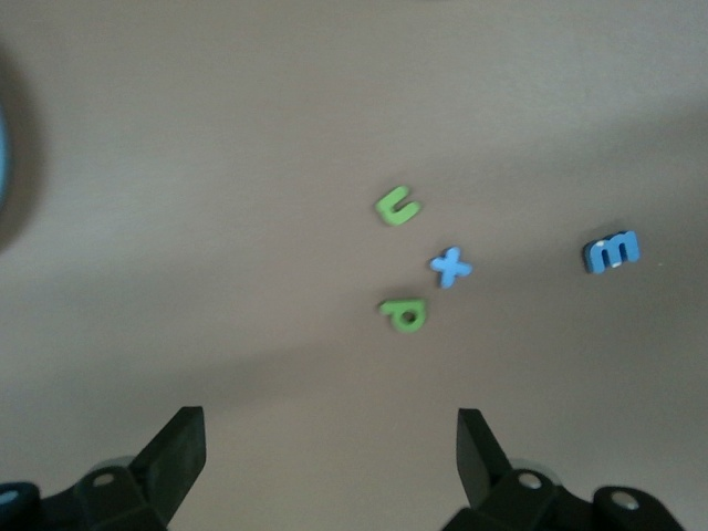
Query: Within 2.9 cm, is the end effector aimed at the green p-shaped letter seen at (406, 312)? Format: JSON
Result: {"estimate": false}
Query: Is the blue cross-shaped letter seen at (448, 264) right of the gripper or left of it? Format: JSON
Result: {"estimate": "right"}
Query: Give me the range from the camera to the blue cross-shaped letter seen at (448, 264). (in cm) Format: JSON
Result: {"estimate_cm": 31.8}
Query: Forward distance along the approach axis, fingertips to the green p-shaped letter seen at (406, 312)? (in cm) Format: JSON
Result: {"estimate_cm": 16.8}
